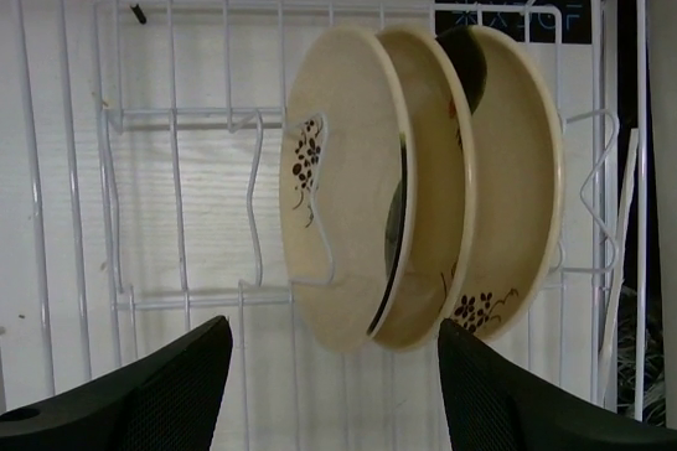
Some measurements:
1. If you covered the half of the photo that doesn't show the cream plate at (442, 245), which half would stay visible, right or left?
right
2. If the two vertical halves of the frame changed places, would the cream plate at (442, 245) be found to the left of the centre line?
yes
